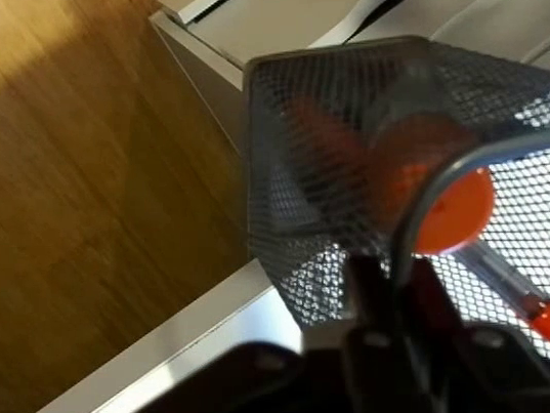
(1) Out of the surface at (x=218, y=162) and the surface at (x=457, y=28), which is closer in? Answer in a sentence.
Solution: The closer one is the surface at (x=457, y=28).
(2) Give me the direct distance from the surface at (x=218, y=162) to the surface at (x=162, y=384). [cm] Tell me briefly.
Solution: Close to 74.2 cm.
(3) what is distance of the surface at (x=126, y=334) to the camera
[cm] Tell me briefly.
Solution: Approximately 118.5 cm.
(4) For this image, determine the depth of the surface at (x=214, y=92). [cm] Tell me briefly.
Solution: About 88.1 cm from the camera.
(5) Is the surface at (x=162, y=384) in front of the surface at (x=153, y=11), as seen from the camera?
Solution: Yep.
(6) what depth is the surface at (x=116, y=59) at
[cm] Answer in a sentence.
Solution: The depth is 102.3 cm.
